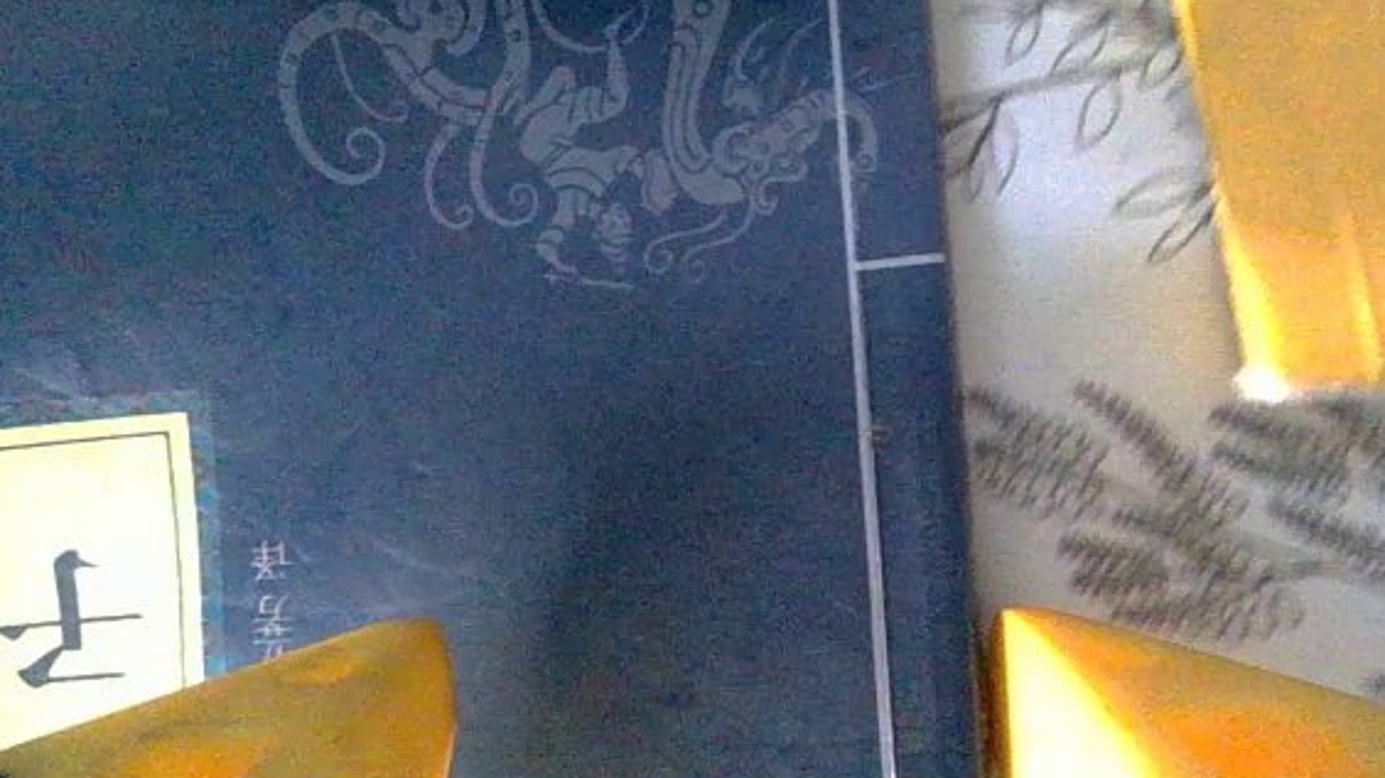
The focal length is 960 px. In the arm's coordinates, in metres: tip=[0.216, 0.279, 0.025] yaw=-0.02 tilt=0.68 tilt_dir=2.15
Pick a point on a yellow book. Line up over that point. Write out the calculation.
Yellow book: at (1315, 33)
Spot straight below the gripper: (732, 658)
Error right in the picture ≈ 0.054 m
Error up in the picture ≈ 0.054 m
Picture right, in the arm's axes = (cos(yaw), sin(yaw)) = (cos(-0.02), sin(-0.02)) = (1.000, -0.020)
Picture up, in the arm's axes = (-sin(yaw), cos(yaw)) = (0.020, 1.000)
Move = error right × picture right + error up × picture up = 0.054 × (1.000, -0.020) + 0.054 × (0.020, 1.000) = (0.055, 0.053) m
New position = tip + move = (0.216, 0.279) + (0.055, 0.053) = (0.271, 0.332) m
Distance to move = √(0.055² + 0.053²) = 0.076 m
Lined up before moving (within 0.02 m)? 0.076 ≥ 0.02, so no
